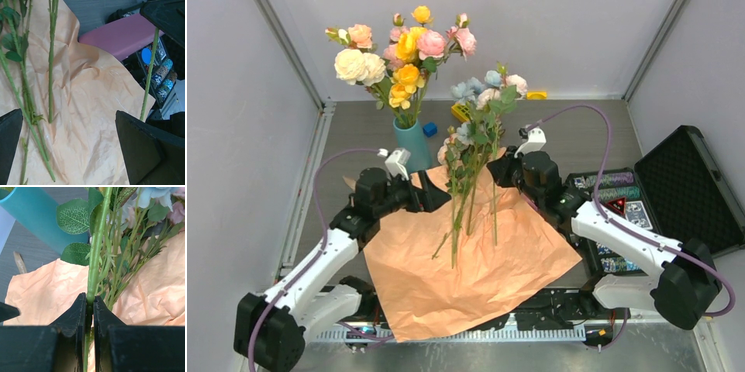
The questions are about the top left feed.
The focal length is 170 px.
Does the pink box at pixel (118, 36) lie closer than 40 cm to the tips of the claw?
yes
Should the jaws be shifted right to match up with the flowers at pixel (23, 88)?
no
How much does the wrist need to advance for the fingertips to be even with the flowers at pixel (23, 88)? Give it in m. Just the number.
0.113
